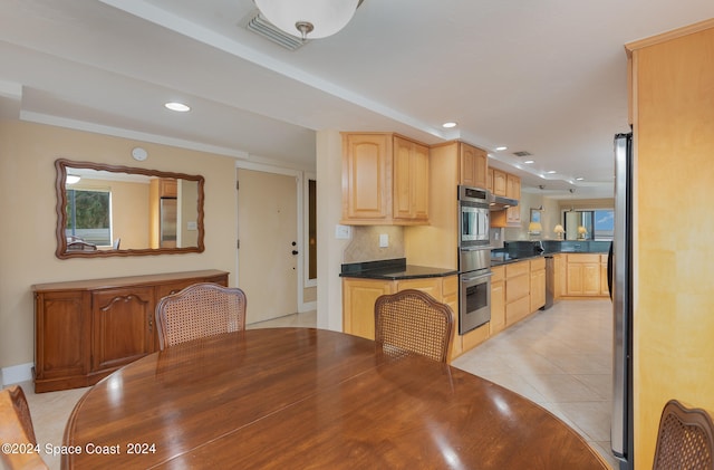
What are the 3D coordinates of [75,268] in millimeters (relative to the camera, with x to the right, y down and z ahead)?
(-2455, 292, 2977)

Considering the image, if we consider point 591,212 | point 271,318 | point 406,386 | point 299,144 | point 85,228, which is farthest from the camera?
point 591,212

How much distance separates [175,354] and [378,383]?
860 millimetres

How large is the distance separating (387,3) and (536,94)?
146 centimetres

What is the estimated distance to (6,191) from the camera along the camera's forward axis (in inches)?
106

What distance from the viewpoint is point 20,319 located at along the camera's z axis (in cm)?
276

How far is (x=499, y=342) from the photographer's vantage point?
12.6 feet

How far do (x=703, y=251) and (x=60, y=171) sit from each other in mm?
4313

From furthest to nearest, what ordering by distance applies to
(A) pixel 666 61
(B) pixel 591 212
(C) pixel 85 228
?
(B) pixel 591 212, (C) pixel 85 228, (A) pixel 666 61

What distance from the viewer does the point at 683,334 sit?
1531 mm

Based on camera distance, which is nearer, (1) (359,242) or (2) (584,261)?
(1) (359,242)

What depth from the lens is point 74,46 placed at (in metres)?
1.59

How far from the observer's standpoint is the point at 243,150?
4.07 metres

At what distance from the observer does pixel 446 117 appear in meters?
2.87

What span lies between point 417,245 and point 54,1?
3.14m

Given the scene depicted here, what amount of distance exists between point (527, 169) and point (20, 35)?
5325mm

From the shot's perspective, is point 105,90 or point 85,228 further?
point 85,228

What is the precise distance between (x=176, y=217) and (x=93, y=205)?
709 mm

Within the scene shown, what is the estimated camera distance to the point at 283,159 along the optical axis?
455 centimetres

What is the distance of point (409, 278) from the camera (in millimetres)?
2863

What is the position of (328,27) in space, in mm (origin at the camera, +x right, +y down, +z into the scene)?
(-94, -685, 1128)

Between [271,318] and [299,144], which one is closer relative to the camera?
[299,144]

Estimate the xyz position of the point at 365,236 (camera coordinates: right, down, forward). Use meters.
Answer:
(0.08, 0.01, 3.27)
